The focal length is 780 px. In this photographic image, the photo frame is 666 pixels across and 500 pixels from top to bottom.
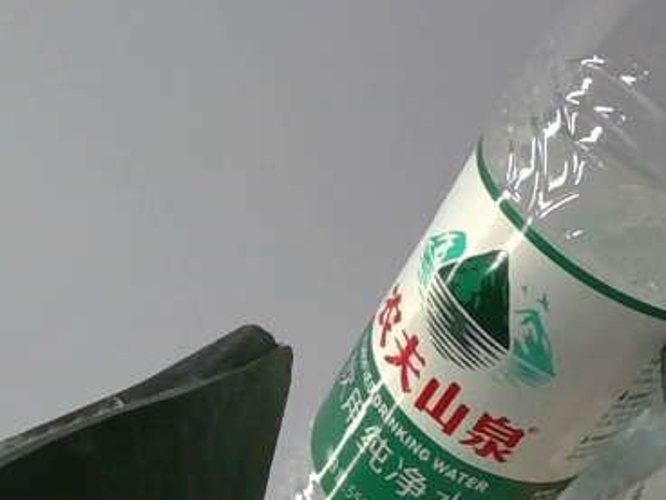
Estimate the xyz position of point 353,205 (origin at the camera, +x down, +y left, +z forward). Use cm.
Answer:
(-2.4, -1.3, 43.1)

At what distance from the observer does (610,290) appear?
0.123 m

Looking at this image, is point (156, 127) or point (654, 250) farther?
point (156, 127)

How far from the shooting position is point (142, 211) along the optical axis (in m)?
0.468

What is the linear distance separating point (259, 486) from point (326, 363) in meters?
0.388

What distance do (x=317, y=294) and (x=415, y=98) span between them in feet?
0.519

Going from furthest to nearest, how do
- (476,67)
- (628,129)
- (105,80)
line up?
(105,80)
(476,67)
(628,129)

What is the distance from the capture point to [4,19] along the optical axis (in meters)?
0.395

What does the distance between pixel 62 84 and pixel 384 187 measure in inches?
6.53

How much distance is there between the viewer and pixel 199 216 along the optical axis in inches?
18.17

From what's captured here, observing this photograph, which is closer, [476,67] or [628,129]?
[628,129]

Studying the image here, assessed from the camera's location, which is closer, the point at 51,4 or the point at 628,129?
the point at 628,129

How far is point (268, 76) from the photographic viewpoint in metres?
0.385

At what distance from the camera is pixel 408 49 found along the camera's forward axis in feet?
1.169

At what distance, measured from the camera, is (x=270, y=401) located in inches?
5.62

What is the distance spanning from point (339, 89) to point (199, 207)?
0.120 meters

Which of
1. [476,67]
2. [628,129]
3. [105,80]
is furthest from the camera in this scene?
[105,80]

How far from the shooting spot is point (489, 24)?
0.336 metres

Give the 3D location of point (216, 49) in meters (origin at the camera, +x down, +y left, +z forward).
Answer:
(-0.094, 0.052, 0.381)

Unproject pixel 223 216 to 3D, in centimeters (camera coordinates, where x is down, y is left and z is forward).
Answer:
(-1.9, 5.8, 45.8)

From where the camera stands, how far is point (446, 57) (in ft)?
1.159

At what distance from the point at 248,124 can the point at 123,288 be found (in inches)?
6.59

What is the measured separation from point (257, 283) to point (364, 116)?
0.146m
